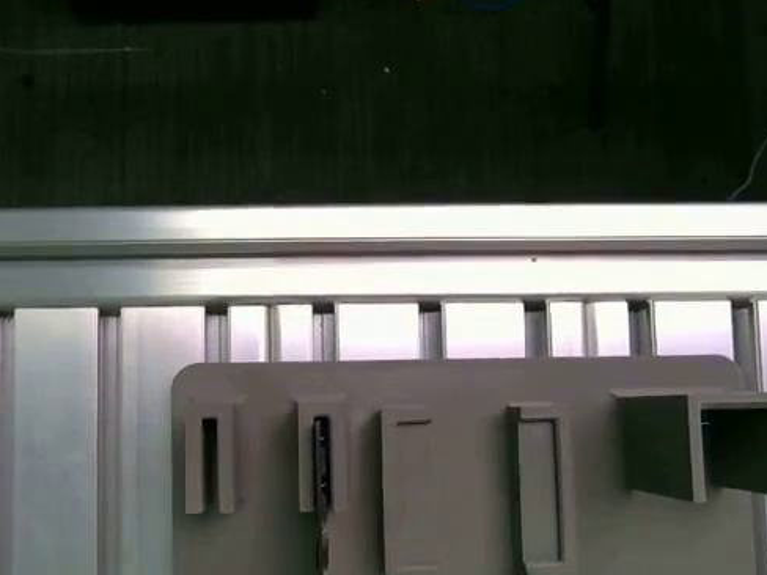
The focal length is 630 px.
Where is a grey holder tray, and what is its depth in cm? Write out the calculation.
Location: (544, 519)
Opposite edges: (175, 548), (761, 548)
Span in the image = 761 - 175 = 586 px
Real span ≈ 21.6 cm
Depth = focal length * real span / span in the image = 630 * 21.6 / 586 = 23.2 cm
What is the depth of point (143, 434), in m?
0.227
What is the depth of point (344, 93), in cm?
106.9
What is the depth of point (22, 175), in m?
1.041
